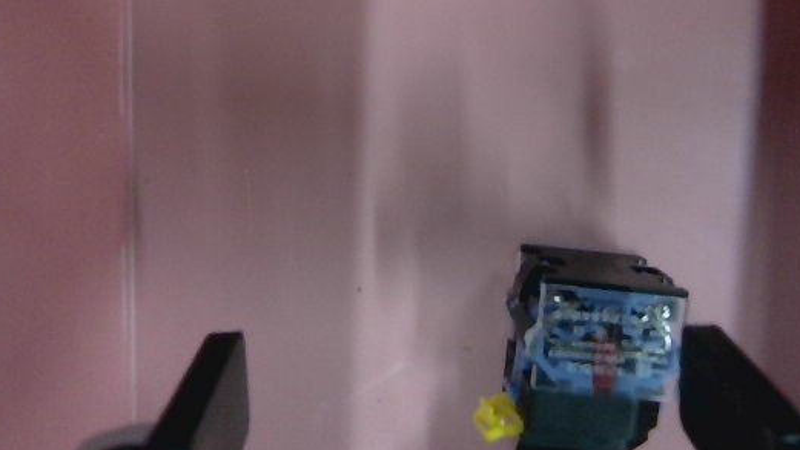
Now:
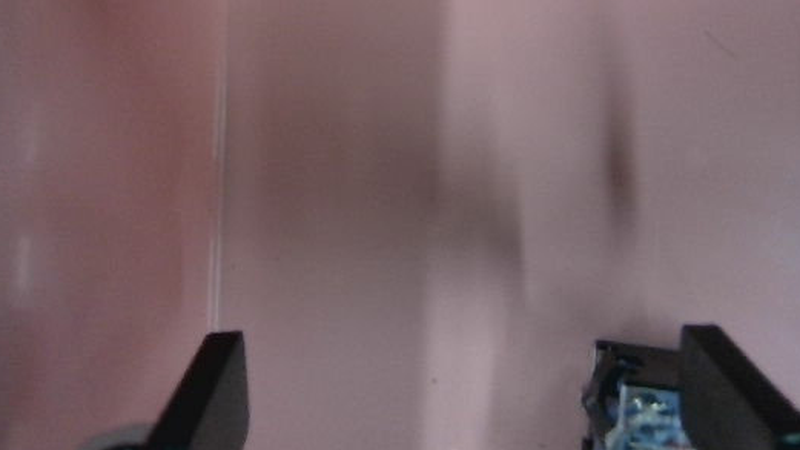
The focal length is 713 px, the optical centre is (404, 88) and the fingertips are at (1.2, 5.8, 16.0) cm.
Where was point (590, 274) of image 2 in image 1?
[516, 179]
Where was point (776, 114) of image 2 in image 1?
[703, 14]
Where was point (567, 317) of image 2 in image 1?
[492, 222]
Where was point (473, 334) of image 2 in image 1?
[398, 242]
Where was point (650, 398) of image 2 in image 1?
[569, 295]
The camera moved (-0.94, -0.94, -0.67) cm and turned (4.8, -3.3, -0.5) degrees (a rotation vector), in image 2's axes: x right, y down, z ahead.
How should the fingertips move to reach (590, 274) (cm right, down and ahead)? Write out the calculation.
Match in image 1: (516, 179)
Lens distortion: small
Corrected for the turn = (516, 179) rotated by (-4.8, 3.3, 0.5) degrees = (559, 243)
Parallax in x = 559 - 590 = -31 px
Pixels from centre = 559 - 404 = 155 px
Depth = (focal length * move right - pixels from centre * move ahead) / parallax = (713 * (-0.94) - 155 * (-0.67)) / (-31) = (-670.22 - (-103.85)) / (-31) = -566.37 / (-31) = 18.3 cm
Right of the camera = (x - centre x) * depth / focal length = (590 - 404) * 18.3 / 713 = 4.8 cm
Down from the camera = (y - centre y) * depth / focal length = (274 - 88) * 18.3 / 713 = 4.8 cm
Offset = (right, down, depth) - fingertips = (4.8, 4.8, 18.3) - (1.2, 5.8, 16.0) = (3.6, -1.0, 2.3) cm
Would the fingertips close on that exact spot? no
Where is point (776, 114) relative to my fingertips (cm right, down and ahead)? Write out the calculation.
Match in image 1: (703, 14)
Lens distortion: small
Corrected for the turn = (703, 14) rotated by (-4.8, 3.3, 0.5) degrees = (751, 76)
Parallax in y = 76 - 114 = -38 px
Pixels from centre = 76 - 88 = -12 px
Depth = (focal length * move down - pixels from centre * move ahead) / parallax = (713 * (-0.94) - (-12) * (-0.67)) / (-38) = (-670.22 - 8.04) / (-38) = -678.26 / (-38) = 17.8 cm
Right of the camera = (x - centre x) * depth / focal length = (776 - 404) * 17.8 / 713 = 9.3 cm
Down from the camera = (y - centre y) * depth / focal length = (114 - 88) * 17.8 / 713 = 0.6 cm
Offset = (right, down, depth) - fingertips = (9.3, 0.6, 17.8) - (1.2, 5.8, 16.0) = (8.1, -5.2, 1.8) cm
Would the fingertips close on that exact spot? no
